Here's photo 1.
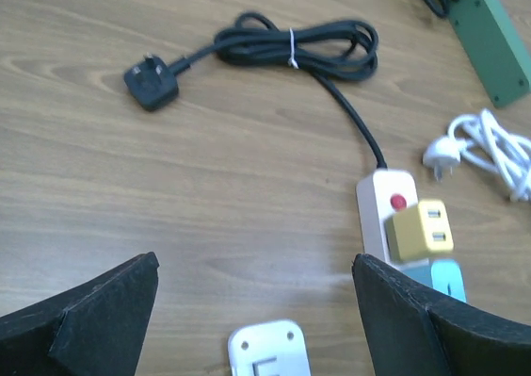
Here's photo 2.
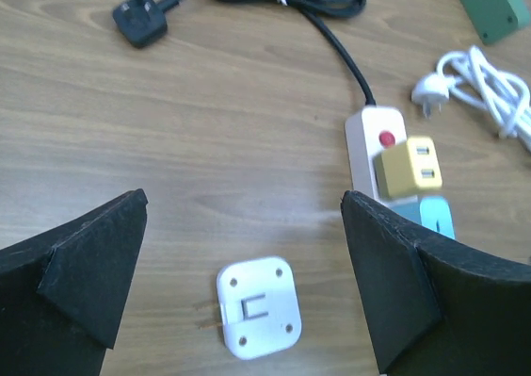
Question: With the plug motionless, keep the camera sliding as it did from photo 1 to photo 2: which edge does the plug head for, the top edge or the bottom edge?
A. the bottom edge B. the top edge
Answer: B

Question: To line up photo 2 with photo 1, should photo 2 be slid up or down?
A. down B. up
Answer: A

